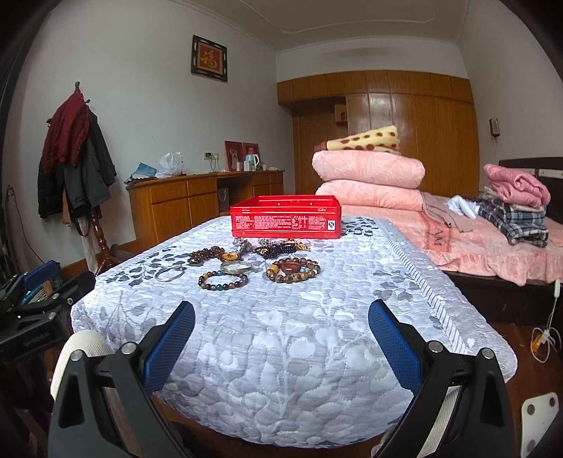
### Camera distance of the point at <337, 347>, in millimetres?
159

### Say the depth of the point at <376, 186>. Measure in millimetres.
1068

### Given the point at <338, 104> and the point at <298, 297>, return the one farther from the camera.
point at <338, 104>

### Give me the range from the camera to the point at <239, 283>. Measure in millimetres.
271

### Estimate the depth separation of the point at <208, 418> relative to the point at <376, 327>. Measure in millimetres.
67

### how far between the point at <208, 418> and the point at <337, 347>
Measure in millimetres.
164

